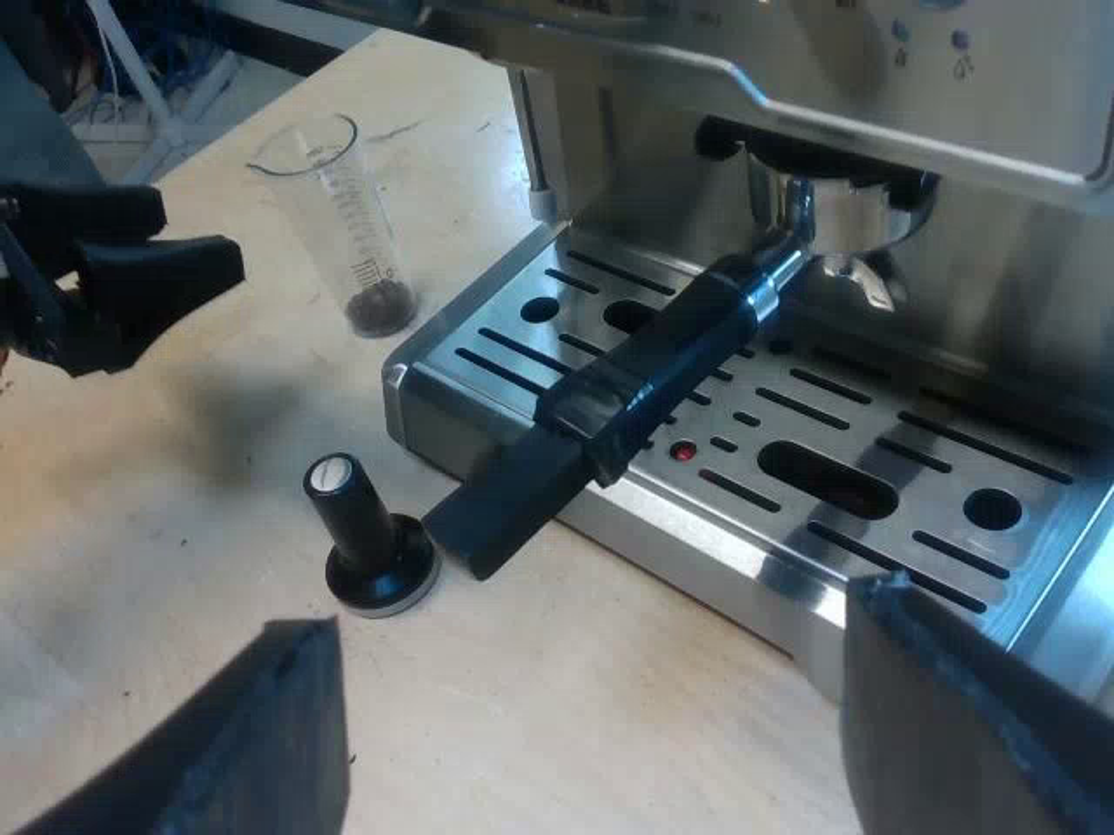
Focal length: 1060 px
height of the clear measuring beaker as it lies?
The clear measuring beaker rises 113 mm from the table.

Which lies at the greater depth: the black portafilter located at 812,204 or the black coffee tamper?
As for the black portafilter located at 812,204 and the black coffee tamper, the farther away is the black coffee tamper.

